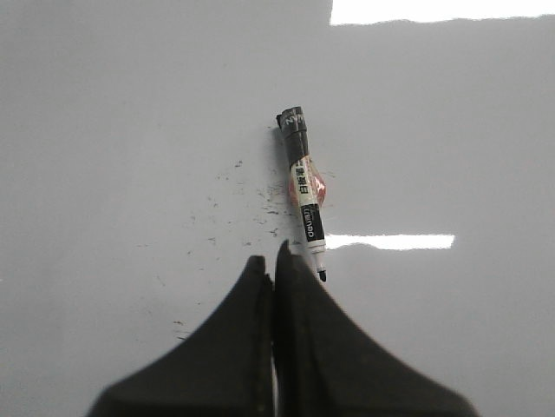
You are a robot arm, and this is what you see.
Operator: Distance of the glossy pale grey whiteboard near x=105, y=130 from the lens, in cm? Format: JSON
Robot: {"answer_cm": 36.3}
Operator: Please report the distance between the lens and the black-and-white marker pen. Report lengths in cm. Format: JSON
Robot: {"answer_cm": 32.8}
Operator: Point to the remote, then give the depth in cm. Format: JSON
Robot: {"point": null, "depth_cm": null}
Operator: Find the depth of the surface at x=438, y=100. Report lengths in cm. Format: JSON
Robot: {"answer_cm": 36.9}
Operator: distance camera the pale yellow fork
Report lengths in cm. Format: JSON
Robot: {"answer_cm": null}
